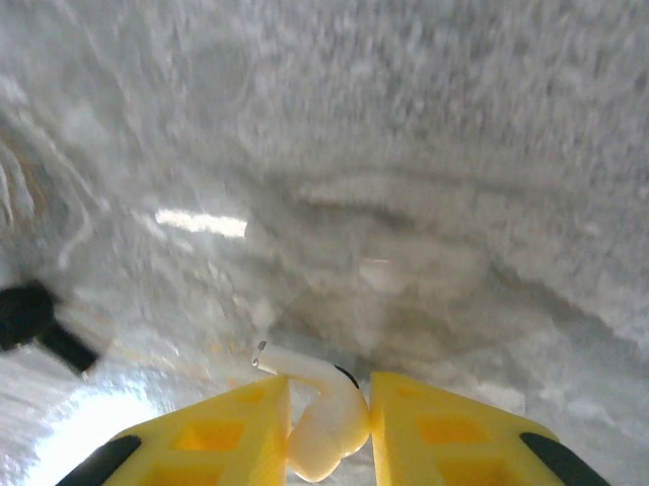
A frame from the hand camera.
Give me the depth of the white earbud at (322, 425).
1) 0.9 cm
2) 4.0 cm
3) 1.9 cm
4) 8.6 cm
4) 8.6 cm
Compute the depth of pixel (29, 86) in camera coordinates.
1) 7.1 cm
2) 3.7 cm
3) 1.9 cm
1) 7.1 cm
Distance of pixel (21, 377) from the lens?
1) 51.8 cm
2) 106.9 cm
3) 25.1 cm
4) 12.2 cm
4) 12.2 cm
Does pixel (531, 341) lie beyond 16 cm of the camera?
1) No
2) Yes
1) No
